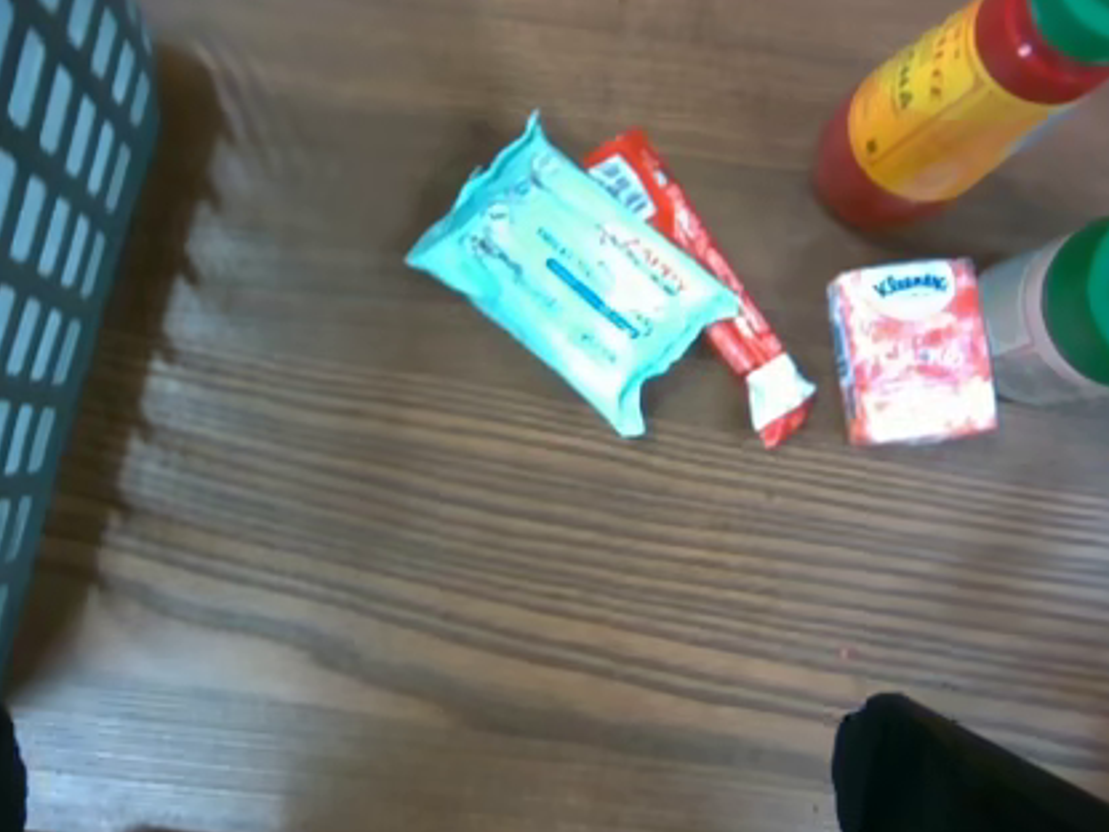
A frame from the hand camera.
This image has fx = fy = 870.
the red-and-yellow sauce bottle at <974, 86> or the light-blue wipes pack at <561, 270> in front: The red-and-yellow sauce bottle
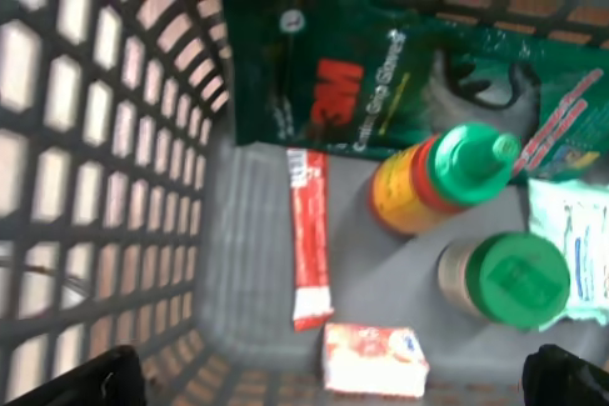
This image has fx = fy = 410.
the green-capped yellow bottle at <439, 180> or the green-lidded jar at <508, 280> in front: The green-capped yellow bottle
